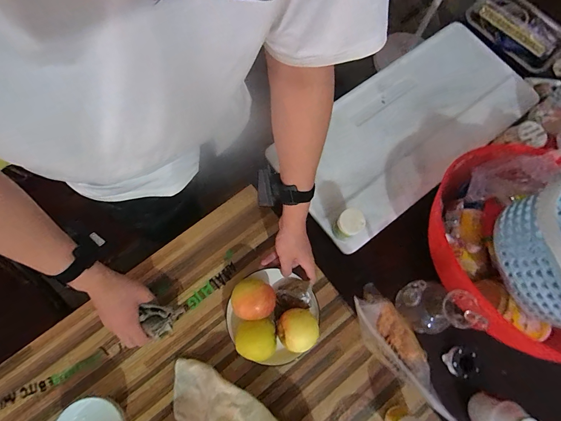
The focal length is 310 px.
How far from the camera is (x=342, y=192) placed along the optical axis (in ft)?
2.24

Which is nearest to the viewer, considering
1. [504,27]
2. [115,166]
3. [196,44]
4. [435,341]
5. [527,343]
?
[196,44]

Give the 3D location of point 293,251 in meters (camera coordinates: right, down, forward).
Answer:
(0.023, 0.072, 0.550)

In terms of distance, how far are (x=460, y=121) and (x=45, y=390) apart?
3.366 ft

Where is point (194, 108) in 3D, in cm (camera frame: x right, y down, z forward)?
(-9.7, -11.5, 35.1)

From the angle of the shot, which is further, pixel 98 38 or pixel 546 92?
pixel 546 92

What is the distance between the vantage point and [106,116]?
0.30 meters

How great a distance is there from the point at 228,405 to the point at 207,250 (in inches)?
11.11

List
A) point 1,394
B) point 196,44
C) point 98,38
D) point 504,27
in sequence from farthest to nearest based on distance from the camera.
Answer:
point 504,27 > point 1,394 > point 196,44 > point 98,38

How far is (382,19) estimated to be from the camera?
0.987 feet

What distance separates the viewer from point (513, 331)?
0.47 metres

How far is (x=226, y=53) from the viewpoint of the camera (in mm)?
290

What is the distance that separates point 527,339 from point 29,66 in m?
0.66

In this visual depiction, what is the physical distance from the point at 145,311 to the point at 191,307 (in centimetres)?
10.6

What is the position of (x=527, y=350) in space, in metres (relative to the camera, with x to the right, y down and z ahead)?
(0.379, 0.214, 0.477)

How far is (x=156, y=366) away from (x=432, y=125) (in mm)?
786

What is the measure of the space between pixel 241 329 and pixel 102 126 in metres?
0.40

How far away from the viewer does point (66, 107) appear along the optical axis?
0.888 feet

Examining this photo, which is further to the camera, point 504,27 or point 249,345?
point 504,27

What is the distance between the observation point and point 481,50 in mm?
803

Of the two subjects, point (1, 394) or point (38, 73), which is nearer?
point (38, 73)

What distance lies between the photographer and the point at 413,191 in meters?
0.69

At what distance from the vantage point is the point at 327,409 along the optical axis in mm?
583
